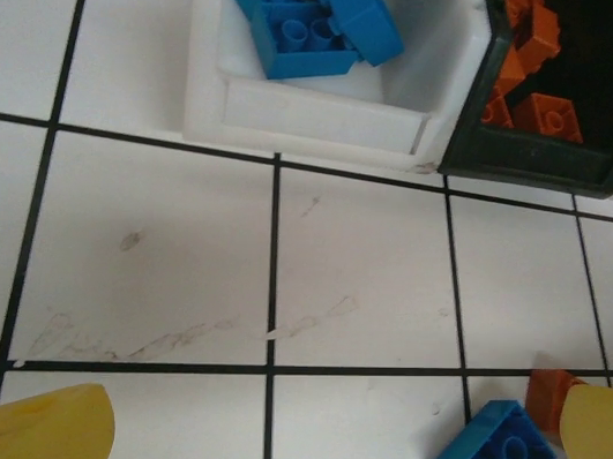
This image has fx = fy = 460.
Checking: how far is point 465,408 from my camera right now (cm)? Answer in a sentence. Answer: Point 465,408 sits about 21.8 cm away.
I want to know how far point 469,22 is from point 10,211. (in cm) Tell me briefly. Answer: Looks like 20.5 cm.
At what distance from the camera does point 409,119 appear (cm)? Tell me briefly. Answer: Roughly 20.9 cm.
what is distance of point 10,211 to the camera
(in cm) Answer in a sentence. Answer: Point 10,211 sits about 18.6 cm away.
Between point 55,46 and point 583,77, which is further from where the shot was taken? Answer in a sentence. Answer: I think point 583,77.
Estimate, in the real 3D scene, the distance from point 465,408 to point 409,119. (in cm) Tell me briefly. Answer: Roughly 14.3 cm.
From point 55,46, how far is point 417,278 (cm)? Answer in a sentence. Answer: It comes to 20.4 cm.
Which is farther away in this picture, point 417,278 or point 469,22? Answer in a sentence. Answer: My answer is point 417,278.
